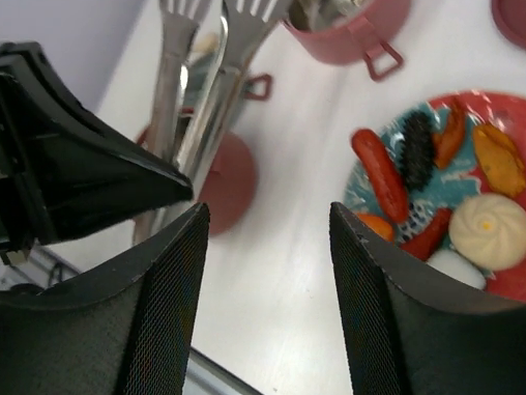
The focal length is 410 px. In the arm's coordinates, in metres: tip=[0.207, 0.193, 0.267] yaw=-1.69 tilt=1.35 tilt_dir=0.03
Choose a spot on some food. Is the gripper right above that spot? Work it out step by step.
Food: pixel (489, 227)
Going straight down, the gripper lands at: (429, 284)
Error right in the image ≈ 0.058 m
Error up in the image ≈ 0.033 m
Image right, in the arm's axes = (cos(yaw), sin(yaw)) = (cos(-1.69), sin(-1.69)) = (-0.119, -0.993)
Image up, in the arm's axes = (-sin(yaw), cos(yaw)) = (0.993, -0.119)
Move = error right × image right + error up × image up = 0.058 × (-0.119, -0.993) + 0.033 × (0.993, -0.119) = (0.026, -0.062) m
New position = tip + move = (0.207, 0.193) + (0.026, -0.062) = (0.233, 0.131) m
Length of the move = √(0.026² + (-0.062)²) = 0.067 m
Lined up (within 0.02 m)? 0.067 ≥ 0.02, so no
